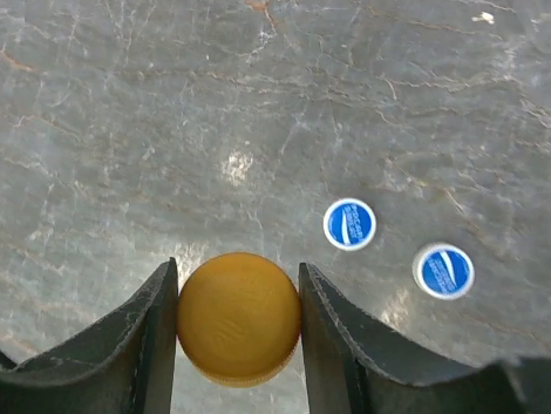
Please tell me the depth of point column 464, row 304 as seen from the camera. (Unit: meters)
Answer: 0.265
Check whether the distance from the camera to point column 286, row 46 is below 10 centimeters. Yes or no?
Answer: no
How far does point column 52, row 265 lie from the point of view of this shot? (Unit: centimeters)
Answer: 31.0
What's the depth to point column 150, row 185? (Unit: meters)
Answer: 0.299
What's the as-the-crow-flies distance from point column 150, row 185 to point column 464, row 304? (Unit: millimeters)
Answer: 205
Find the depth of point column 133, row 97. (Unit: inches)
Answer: 12.0
